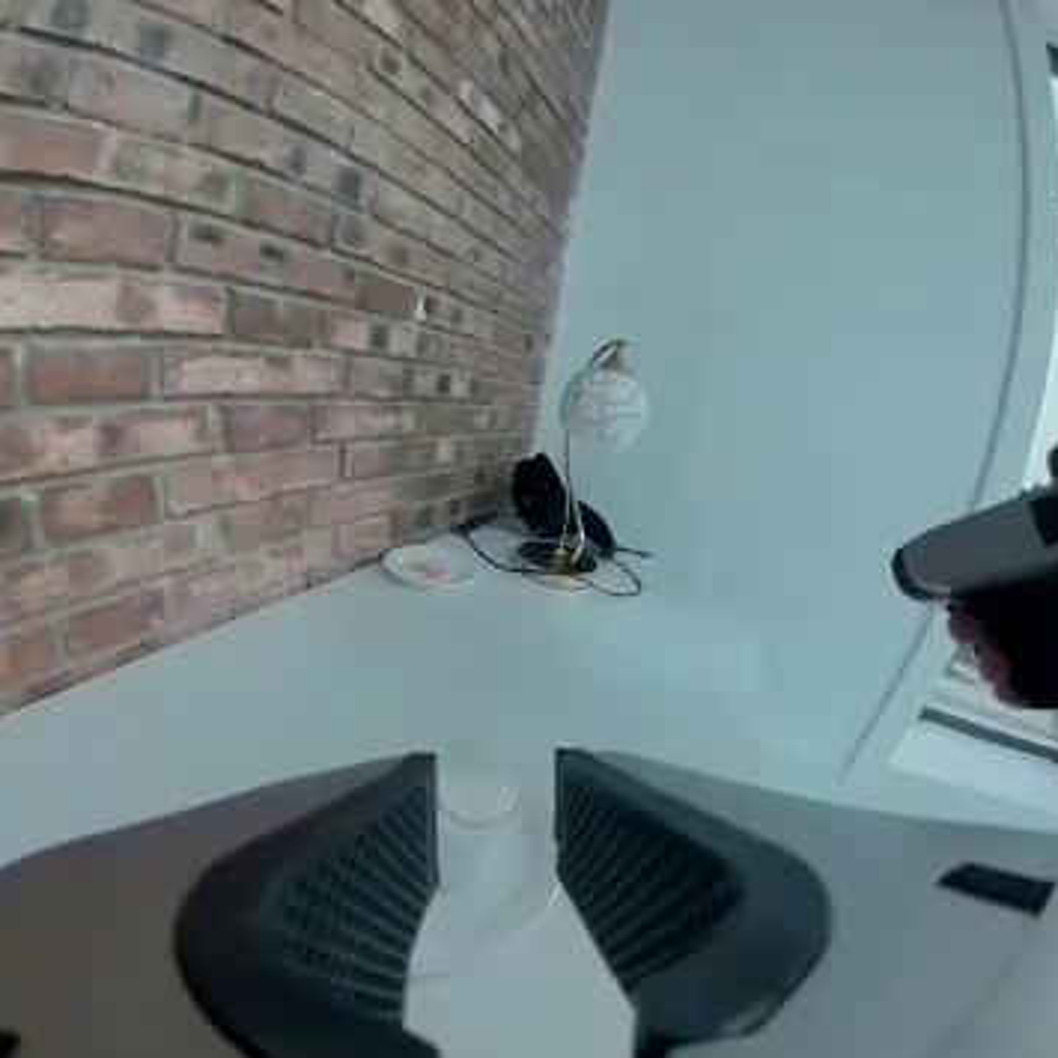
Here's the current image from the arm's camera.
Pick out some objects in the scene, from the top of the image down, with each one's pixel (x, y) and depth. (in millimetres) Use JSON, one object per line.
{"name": "table lamp", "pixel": [606, 403], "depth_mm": 606}
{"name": "black bag", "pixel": [537, 493], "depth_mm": 914}
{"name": "small white plate", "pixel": [433, 564], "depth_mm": 726}

